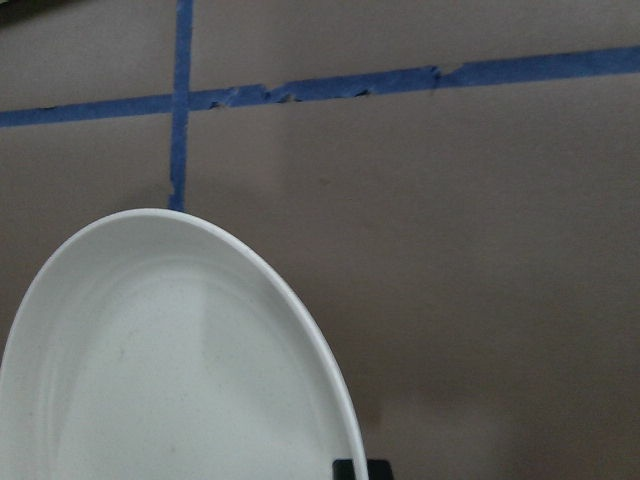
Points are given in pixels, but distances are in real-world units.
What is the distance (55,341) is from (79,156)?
102 mm

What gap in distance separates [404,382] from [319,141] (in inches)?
4.31

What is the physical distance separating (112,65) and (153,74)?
3.0 cm

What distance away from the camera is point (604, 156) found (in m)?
0.17

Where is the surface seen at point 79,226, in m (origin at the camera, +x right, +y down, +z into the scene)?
(-0.135, -0.007, 0.257)

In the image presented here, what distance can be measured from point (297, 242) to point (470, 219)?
0.07 m

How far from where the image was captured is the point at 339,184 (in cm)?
20.3

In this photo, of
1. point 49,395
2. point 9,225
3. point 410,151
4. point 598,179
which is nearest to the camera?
point 598,179

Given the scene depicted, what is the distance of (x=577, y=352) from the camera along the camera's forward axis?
16.7 cm

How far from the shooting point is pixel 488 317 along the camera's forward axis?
0.585 ft

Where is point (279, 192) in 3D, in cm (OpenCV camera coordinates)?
(-1.9, -2.1, 21.3)

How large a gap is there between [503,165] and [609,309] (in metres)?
0.06

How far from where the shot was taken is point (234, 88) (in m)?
0.23

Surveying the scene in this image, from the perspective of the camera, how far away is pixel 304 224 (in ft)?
0.68

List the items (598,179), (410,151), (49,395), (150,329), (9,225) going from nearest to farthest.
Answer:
(598,179) → (410,151) → (150,329) → (49,395) → (9,225)

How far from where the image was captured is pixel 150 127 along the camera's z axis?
0.795 ft

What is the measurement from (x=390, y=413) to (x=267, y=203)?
0.348ft

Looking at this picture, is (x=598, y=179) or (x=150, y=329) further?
(x=150, y=329)

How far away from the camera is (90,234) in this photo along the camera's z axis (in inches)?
8.20

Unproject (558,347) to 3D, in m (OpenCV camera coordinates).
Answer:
(0.087, 0.040, 0.169)

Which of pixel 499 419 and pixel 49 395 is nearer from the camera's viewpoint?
pixel 499 419

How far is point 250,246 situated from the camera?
0.710 ft

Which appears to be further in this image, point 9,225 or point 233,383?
point 9,225
